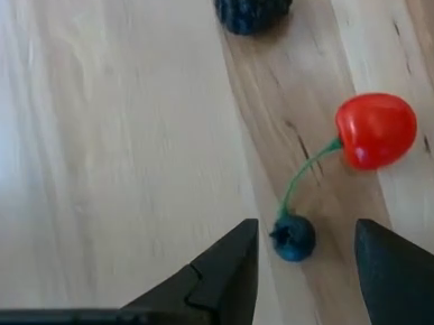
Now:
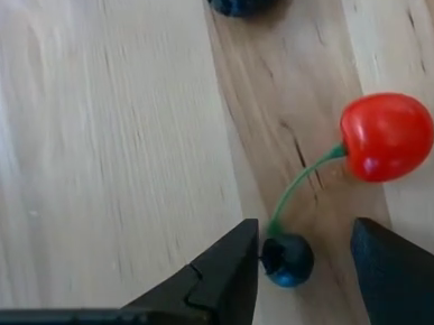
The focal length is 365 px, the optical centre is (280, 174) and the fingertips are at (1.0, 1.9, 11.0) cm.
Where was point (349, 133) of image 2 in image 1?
[343, 128]
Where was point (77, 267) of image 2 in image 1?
[118, 254]
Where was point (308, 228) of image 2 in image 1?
[312, 210]
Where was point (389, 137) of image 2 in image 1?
[377, 130]
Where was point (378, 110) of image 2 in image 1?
[366, 107]
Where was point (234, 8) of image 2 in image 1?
[243, 28]
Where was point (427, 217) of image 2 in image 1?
[417, 199]
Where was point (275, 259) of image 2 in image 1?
[282, 235]
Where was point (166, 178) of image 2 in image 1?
[191, 175]
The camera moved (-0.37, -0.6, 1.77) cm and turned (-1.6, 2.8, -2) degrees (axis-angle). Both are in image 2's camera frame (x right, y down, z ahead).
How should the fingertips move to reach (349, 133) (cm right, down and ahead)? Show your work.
In image 1: (343, 128)
Lens distortion: small
Without the rotation = (343, 128) rotated by (1.6, -2.8, 2) degrees = (327, 120)
Shift in x = 327 - 349 = -22 px
Pixels from centre = 327 - 280 = 47 px
Depth = (focal length * move right - pixels from centre * move ahead) / shift = (365 * (-0.37) - 47 * 1.77) / (-22) = (-135.05 - 83.19) / (-22) = -218.24 / (-22) = 9.9 cm
Right of the camera = (x - centre x) * depth / focal length = (349 - 280) * 9.9 / 365 = 1.9 cm
Down from the camera = (y - centre y) * depth / focal length = (133 - 174) * 9.9 / 365 = -1.1 cm
From the fingertips = (right, down, depth) - fingertips = (1.9, -1.1, 9.9) - (1.0, 1.9, 11.0) = (0.9, -3.0, -1.1) cm
Between the fingers? no
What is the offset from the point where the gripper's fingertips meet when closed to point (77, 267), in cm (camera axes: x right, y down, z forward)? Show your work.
In image 1: (118, 254)
Lens distortion: small
Without the rotation = (118, 254) rotated by (1.6, -2.8, 2) degrees = (95, 239)
Shift in y = 239 - 267 = -28 px
Pixels from centre = 239 - 174 = 65 px
Depth = (focal length * move down - pixels from centre * move ahead) / shift = (365 * (-0.6) - 65 * 1.77) / (-28) = (-219 - 115.05) / (-28) = -334.05 / (-28) = 11.9 cm
Right of the camera = (x - centre x) * depth / focal length = (77 - 280) * 11.9 / 365 = -6.6 cm
Down from the camera = (y - centre y) * depth / focal length = (267 - 174) * 11.9 / 365 = 3.0 cm
From the fingertips = (right, down, depth) - fingertips = (-6.6, 3.0, 11.9) - (1.0, 1.9, 11.0) = (-7.6, 1.1, 0.9) cm
Between the fingers? no
